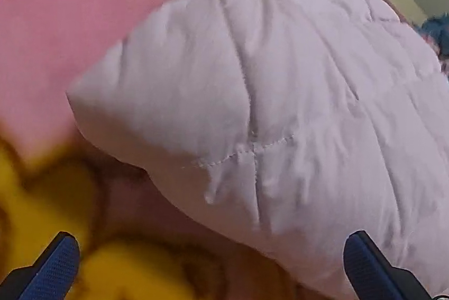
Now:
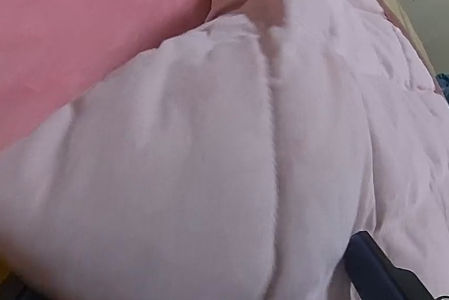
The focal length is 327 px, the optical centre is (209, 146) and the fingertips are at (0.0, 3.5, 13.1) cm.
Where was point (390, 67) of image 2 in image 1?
[346, 6]
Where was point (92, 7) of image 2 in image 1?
[106, 8]
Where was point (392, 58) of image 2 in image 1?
out of view
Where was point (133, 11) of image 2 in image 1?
[136, 6]
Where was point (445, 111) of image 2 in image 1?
[412, 35]
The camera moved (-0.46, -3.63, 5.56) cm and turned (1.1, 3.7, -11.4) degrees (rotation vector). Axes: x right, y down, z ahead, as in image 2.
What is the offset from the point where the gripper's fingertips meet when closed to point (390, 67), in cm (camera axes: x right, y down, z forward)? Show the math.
Match in image 1: (346, 6)
Lens distortion: large, but it has little effect on this depth
Corrected for the turn = (346, 6) rotated by (-1.1, -3.7, 11.4) degrees = (344, 44)
Shift in x = 344 - 390 = -46 px
Pixels from centre = 344 - 209 = 135 px
Depth = (focal length · move right - pixels from centre · move ahead) / shift = (327 · (-0.46) - 135 · 5.56) / (-46) = (-150.42 - 750.6) / (-46) = -901.02 / (-46) = 19.6 cm
Right of the camera ≈ 12.4 cm
Down from the camera ≈ -5.5 cm
From the fingertips = (right, down, depth) - fingertips = (12.4, -5.5, 19.6) - (0.0, 3.5, 13.1) = (12.4, -9.0, 6.5) cm
Between the fingers? no
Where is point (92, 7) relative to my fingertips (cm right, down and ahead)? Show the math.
Match in image 1: (106, 8)
Lens distortion: too large to triangulate
Estimated depth ≈ 15.1 cm
Right of the camera ≈ -6.1 cm
Down from the camera ≈ -7.2 cm
From the fingertips = (right, down, depth) - fingertips = (-6.1, -7.2, 15.1) - (0.0, 3.5, 13.1) = (-6.1, -10.7, 2.0) cm
Between the fingers? no
